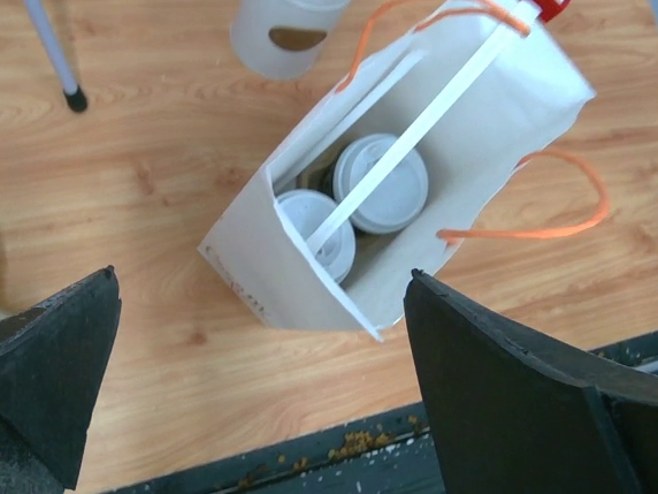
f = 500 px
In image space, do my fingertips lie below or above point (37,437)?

In the image, the fingertips are above point (37,437).

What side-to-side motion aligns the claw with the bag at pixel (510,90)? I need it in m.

Best guess: 0.175 m to the right.

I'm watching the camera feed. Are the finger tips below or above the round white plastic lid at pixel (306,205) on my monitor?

The finger tips appear below the round white plastic lid at pixel (306,205) in the image.

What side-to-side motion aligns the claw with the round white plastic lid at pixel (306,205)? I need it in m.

Best guess: 0.034 m to the right.

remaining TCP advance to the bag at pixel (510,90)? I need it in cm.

Around 21.6 cm to go.

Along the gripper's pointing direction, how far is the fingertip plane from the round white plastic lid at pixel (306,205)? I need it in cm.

19.3 cm forward.

